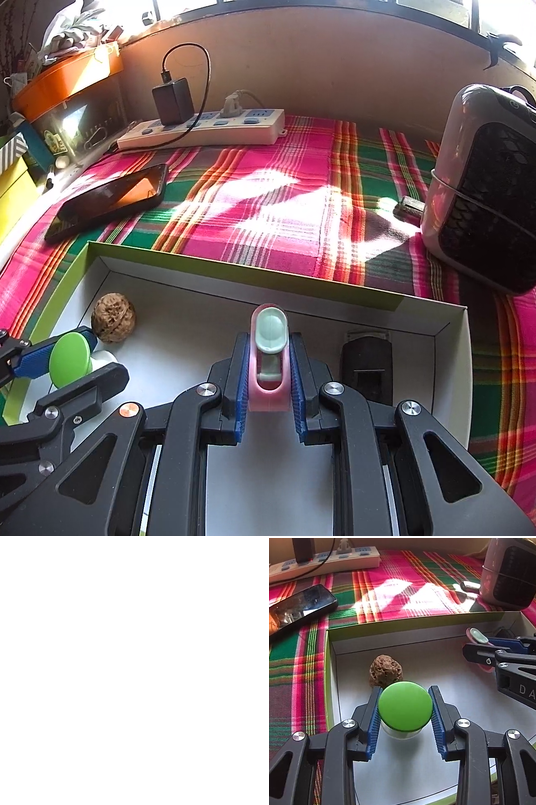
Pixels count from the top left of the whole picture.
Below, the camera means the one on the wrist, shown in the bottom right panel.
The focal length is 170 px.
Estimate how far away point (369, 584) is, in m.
0.26
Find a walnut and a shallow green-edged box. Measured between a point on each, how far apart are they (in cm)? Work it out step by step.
Walnut: pixel (385, 671), depth ~ 12.4 cm
Shallow green-edged box: pixel (328, 670), depth ~ 11.6 cm
Difference in the image plane ~ 4.3 cm
Depth difference = 12.4 - 11.6 = 0.8 cm
Distance = sqrt(difference in the image plane**2 + depth difference**2) = sqrt(4.3**2 + 0.8**2) = 4.4 cm
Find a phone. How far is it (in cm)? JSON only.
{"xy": [287, 615], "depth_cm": 17.9}
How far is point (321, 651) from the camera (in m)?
0.16
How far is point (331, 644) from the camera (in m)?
0.14
